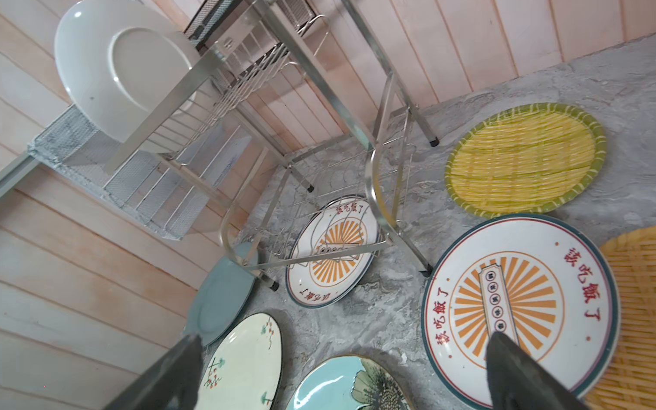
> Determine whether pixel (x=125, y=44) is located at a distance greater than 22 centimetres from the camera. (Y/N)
Y
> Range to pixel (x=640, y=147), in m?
About 0.289 metres
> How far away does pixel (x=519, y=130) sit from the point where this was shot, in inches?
About 15.4 inches
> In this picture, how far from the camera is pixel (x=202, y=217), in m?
About 0.877 metres
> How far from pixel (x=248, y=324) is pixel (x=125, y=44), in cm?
About 44.2 centimetres
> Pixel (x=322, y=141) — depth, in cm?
About 89.7 centimetres
